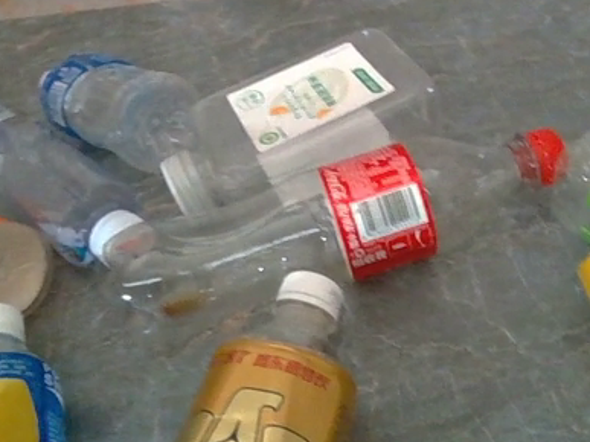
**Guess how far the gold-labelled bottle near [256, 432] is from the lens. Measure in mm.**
222mm.

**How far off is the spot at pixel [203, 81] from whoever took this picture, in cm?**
47cm.

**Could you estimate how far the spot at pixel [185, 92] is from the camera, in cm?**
38cm.

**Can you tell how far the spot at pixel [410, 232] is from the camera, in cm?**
29cm.

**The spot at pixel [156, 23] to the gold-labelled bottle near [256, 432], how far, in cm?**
43cm.

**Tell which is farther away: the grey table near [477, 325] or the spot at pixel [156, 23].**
The spot at pixel [156, 23].

